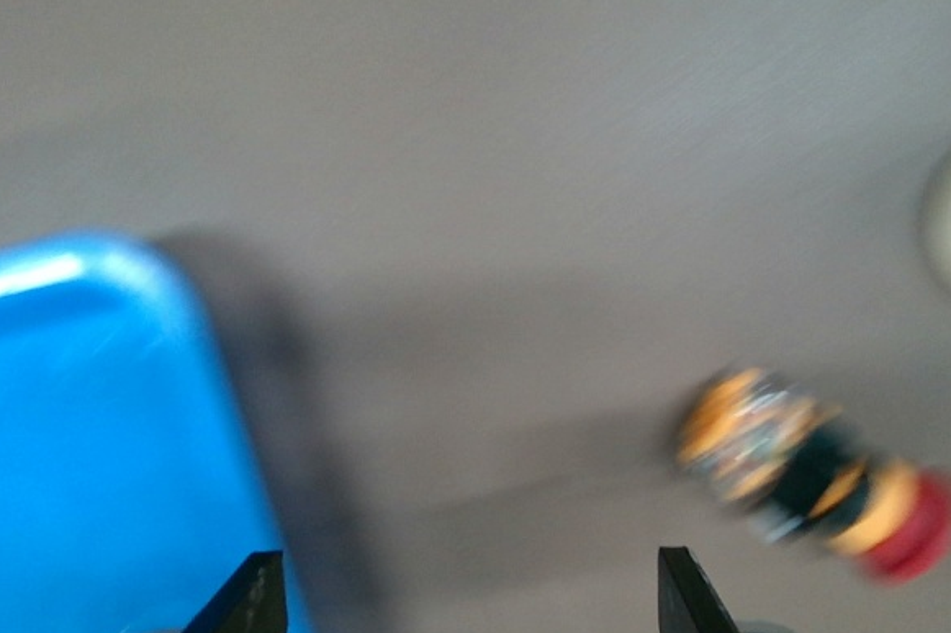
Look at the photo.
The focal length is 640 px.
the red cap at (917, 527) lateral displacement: 133 millimetres to the right.
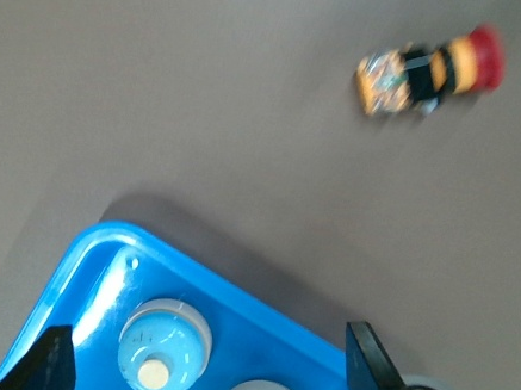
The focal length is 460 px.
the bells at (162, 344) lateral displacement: 36 millimetres to the left.
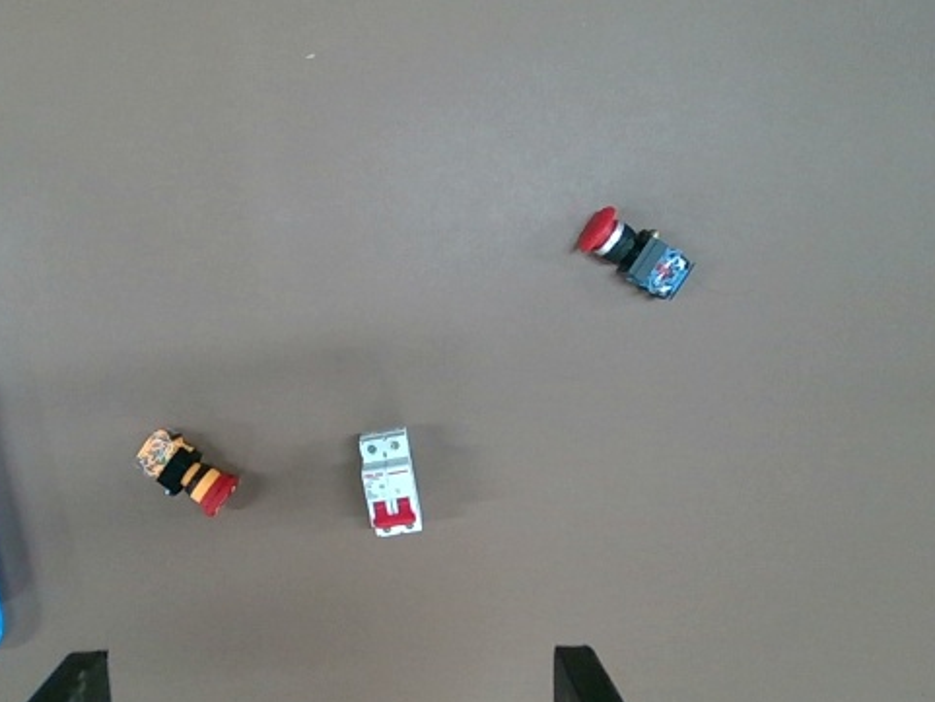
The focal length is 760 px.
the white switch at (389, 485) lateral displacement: 21 millimetres to the right.
